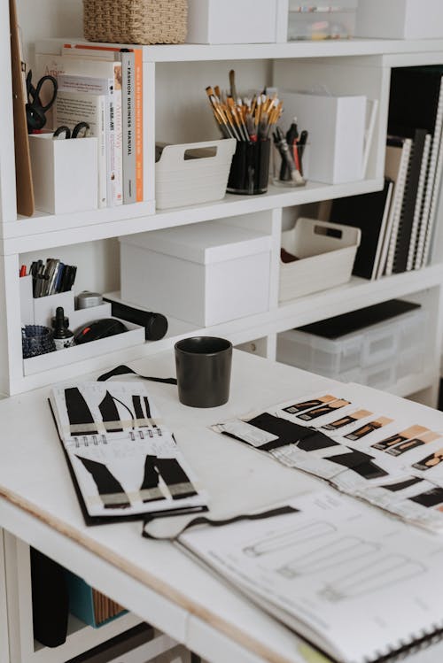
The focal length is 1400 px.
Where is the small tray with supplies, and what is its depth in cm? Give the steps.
Position in the image: (89, 339)
Opposite edges: (23, 367), (143, 327)
Span in the image = √((143 − 23)² + (367 − 327)²) = 126 px
Physical span ≈ 20.7 cm
Depth = focal length × physical span ÷ span in the image = 1400 × 20.7 ÷ 126 = 230.0 cm
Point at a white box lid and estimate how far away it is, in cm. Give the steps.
Position in the image: (202, 242)
Opposite edges: (119, 239), (269, 242)
Span in the image = √((269 − 119)² + (242 − 239)²) = 150 px
Physical span ≈ 26.1 cm
Depth = focal length × physical span ÷ span in the image = 1400 × 26.1 ÷ 150 = 243.6 cm
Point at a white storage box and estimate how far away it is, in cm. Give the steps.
Position in the image: (198, 273)
Opposite edges: (121, 269), (268, 274)
Span in the image = √((268 − 121)² + (274 − 269)²) = 147 px
Physical span ≈ 25.6 cm
Depth = focal length × physical span ÷ span in the image = 1400 × 25.6 ÷ 147 = 243.8 cm
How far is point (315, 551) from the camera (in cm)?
171.8
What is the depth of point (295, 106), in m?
2.597
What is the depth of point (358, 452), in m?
1.957
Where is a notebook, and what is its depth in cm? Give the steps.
Position in the image: (120, 452)
Opposite edges: (64, 385), (172, 511)
Span in the image = √((172 − 64)² + (511 − 385)²) = 166 px
Physical span ≈ 22.9 cm
Depth = focal length × physical span ÷ span in the image = 1400 × 22.9 ÷ 166 = 193.1 cm
